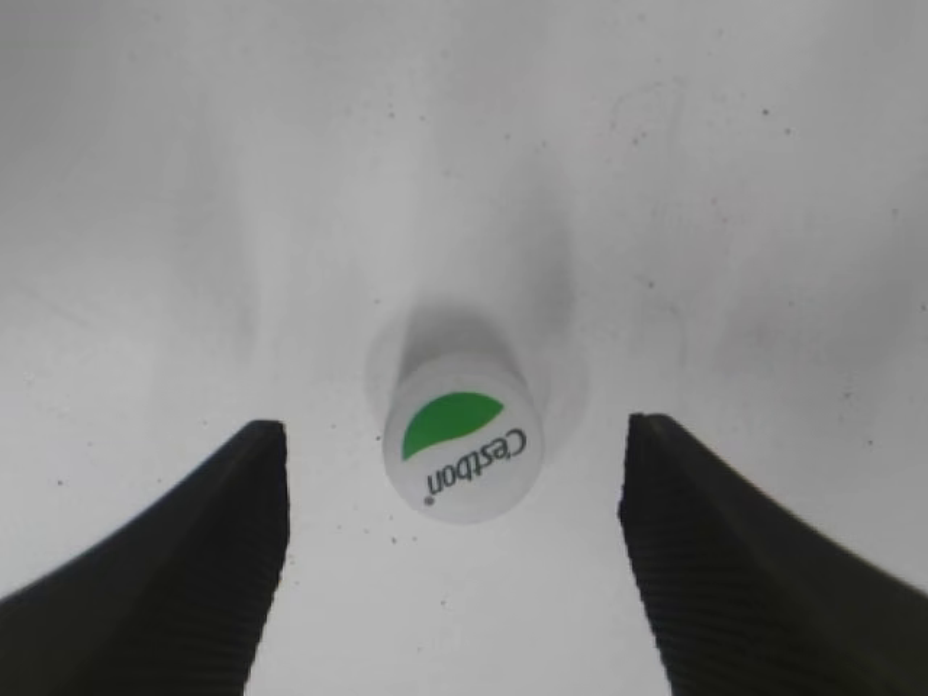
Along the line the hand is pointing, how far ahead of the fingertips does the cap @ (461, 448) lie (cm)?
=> Roughly 0.9 cm
